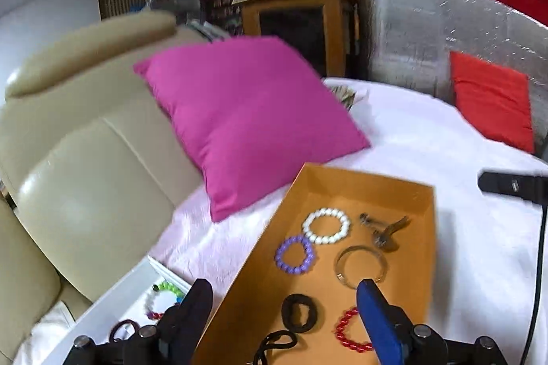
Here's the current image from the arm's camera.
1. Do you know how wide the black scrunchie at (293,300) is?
About 4.0 centimeters, judging by the image.
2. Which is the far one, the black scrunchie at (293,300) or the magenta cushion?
My answer is the magenta cushion.
